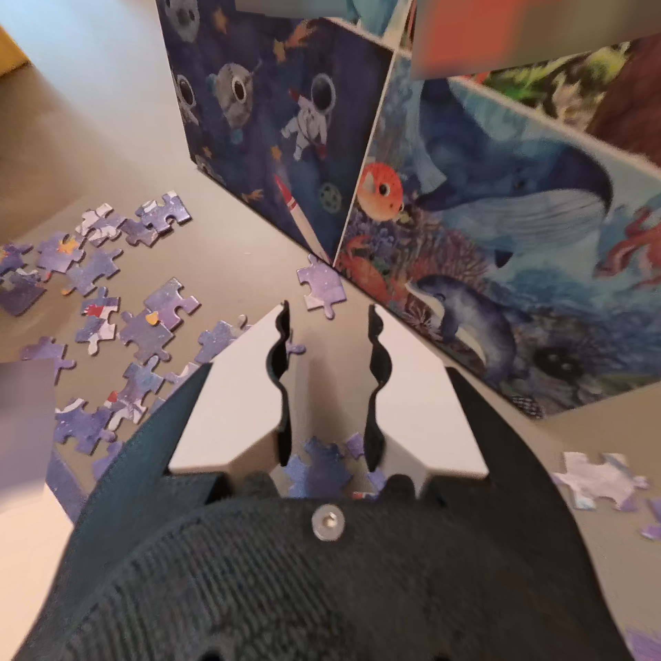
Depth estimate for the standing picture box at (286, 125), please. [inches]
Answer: Maybe 5.8 in.
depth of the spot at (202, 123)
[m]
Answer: Maybe 0.188 m.
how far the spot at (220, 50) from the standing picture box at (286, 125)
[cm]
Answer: Looks like 5.1 cm.
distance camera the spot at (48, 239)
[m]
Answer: Close to 0.215 m.
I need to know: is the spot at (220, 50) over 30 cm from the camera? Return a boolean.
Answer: False
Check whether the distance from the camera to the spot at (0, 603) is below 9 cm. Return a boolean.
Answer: False
